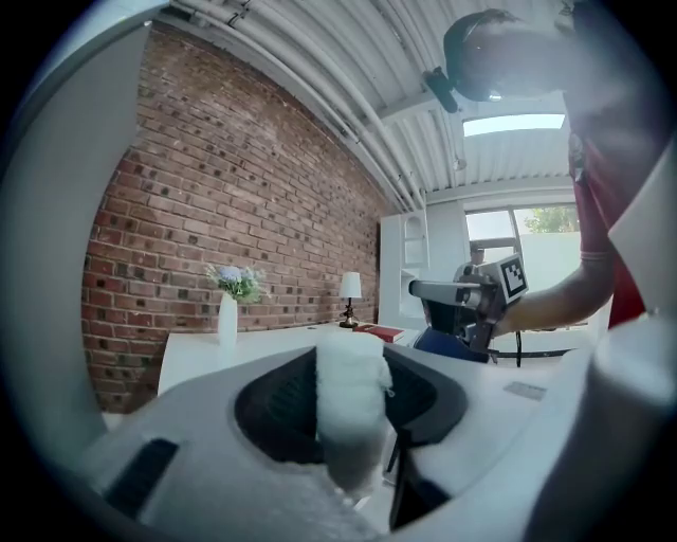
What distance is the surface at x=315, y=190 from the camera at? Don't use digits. one hundred twelve centimetres
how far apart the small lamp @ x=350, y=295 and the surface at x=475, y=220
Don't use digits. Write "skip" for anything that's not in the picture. two hundred ninety-five centimetres
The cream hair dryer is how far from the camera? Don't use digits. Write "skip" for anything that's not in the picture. skip
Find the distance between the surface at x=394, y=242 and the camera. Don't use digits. one hundred seventy-three centimetres
